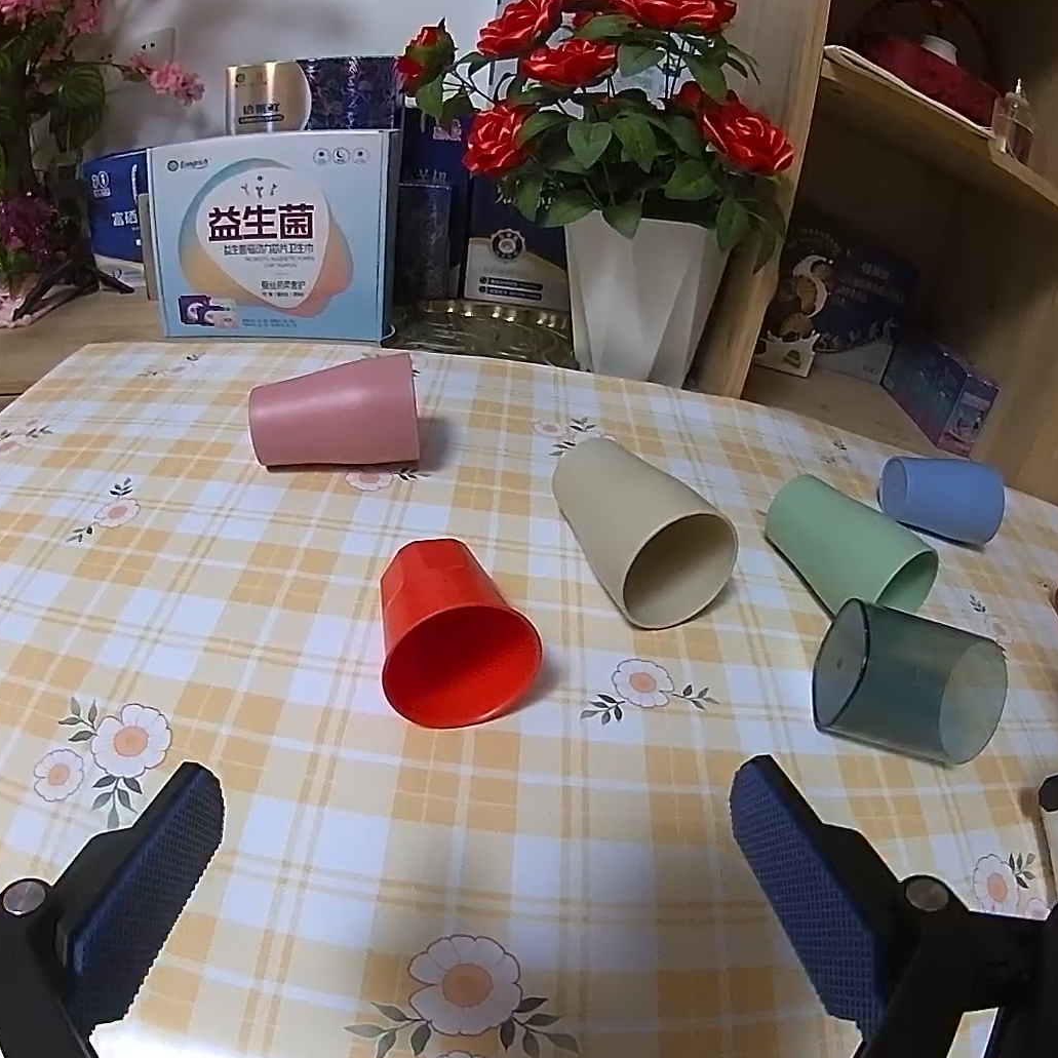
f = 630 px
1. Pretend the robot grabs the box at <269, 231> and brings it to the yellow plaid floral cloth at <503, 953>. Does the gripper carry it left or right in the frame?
Right
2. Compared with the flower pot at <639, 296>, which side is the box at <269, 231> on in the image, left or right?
Left
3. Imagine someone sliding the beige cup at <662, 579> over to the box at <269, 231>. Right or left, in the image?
Left
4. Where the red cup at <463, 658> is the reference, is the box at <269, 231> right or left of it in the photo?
Left
